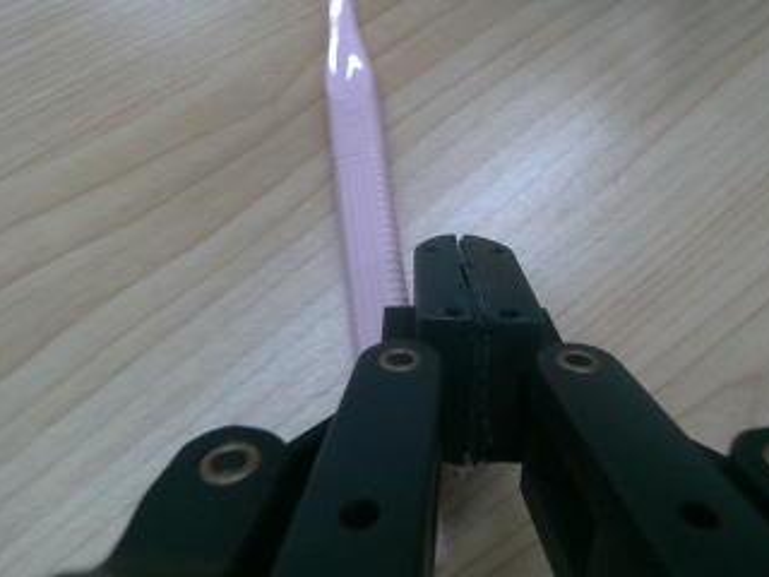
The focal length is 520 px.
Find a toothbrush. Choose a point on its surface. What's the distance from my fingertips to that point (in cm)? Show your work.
Where the fingertips would meet: at (472, 298), depth ≈ 11.2 cm
Toothbrush: at (361, 181), depth ≈ 12.1 cm
Ahead = object depth − fingertip depth = 12.1 − 11.2 = 0.9 cm
Right of the fingertips ≈ -2.5 cm
Down from the fingertips ≈ -2.7 cm
Total distance = √(ahead² + right² + down²) = √(0.9² + (-2.5)² + (-2.7)²) = 3.8 cm
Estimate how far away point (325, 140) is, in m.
0.129
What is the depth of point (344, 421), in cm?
6.2
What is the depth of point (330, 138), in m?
0.129
